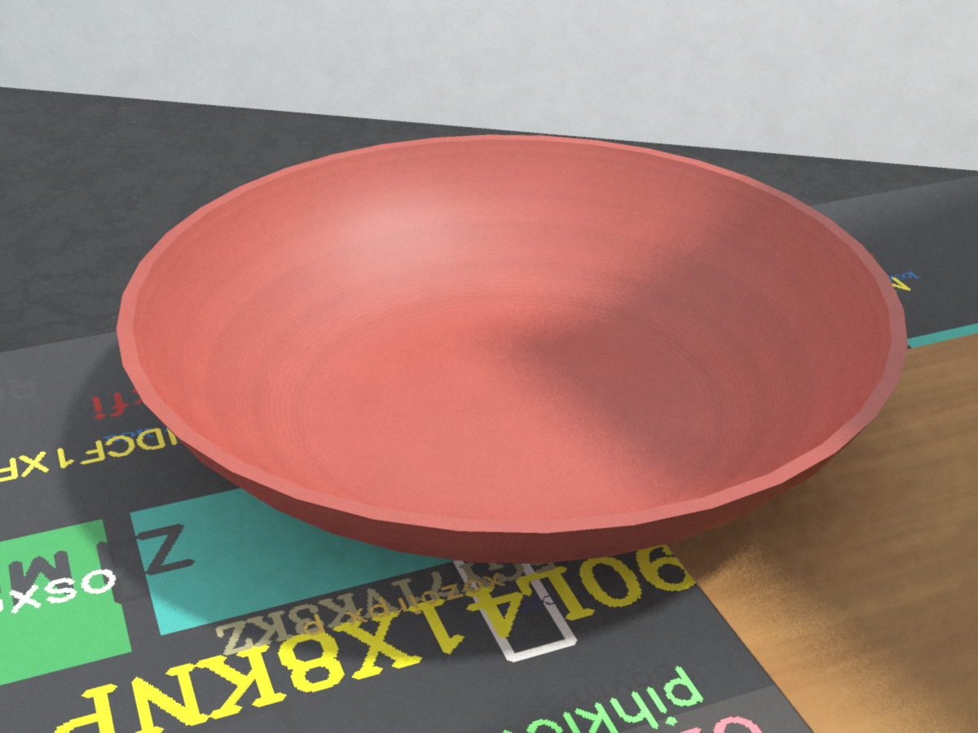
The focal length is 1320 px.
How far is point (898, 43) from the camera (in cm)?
238.7
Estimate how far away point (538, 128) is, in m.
2.620
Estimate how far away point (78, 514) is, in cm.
26.4
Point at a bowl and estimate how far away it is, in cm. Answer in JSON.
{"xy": [512, 344], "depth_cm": 31.0}
